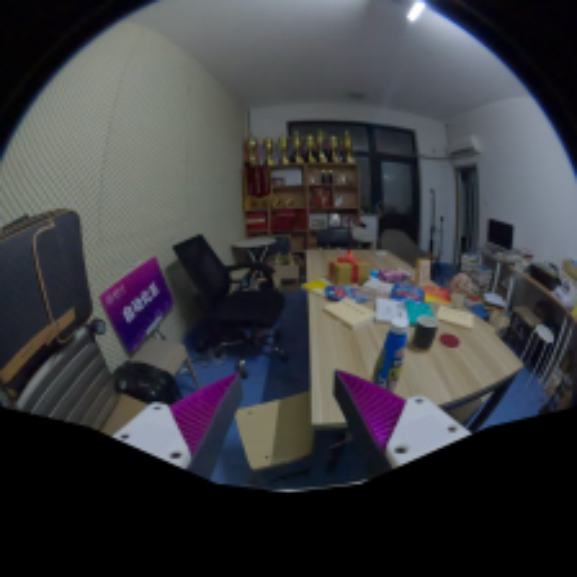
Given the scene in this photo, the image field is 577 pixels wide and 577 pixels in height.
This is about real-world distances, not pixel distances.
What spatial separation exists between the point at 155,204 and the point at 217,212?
46.30 inches

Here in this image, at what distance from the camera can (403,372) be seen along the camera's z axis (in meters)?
0.578

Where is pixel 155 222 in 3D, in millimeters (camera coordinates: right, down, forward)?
(-1005, -483, 1421)

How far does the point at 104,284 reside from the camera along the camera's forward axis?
948 millimetres

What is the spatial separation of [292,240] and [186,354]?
2856 mm

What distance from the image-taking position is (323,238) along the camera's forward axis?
107.08 inches

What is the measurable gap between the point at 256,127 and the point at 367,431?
13.978 feet

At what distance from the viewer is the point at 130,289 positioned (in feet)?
3.815

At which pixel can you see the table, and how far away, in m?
(444, 377), 0.521 m

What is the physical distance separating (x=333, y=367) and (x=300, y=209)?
325.1 centimetres

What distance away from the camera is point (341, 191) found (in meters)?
3.427

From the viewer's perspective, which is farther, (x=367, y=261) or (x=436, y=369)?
(x=367, y=261)

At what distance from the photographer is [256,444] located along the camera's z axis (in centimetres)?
67.2

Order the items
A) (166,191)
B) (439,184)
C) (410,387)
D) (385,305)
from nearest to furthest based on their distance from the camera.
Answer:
(410,387)
(385,305)
(166,191)
(439,184)

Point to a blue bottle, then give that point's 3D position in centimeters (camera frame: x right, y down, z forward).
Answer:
[392, 354], at (23.1, 15.0, 45.3)

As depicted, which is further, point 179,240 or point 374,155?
point 374,155

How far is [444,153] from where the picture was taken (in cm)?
289.0

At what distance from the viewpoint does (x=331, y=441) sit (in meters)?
0.567

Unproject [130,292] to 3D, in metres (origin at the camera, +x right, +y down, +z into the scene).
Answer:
(-1.012, 0.032, 1.161)
